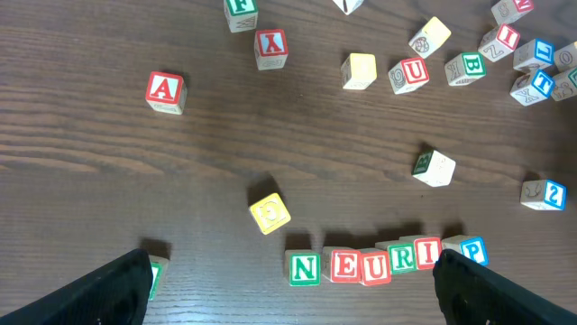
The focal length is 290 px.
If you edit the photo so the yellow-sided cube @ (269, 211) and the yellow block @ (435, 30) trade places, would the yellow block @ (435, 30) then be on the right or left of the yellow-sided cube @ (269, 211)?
Left
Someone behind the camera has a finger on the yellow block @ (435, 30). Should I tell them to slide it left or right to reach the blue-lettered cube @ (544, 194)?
Right
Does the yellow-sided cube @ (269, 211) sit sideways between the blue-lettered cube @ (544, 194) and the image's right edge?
No
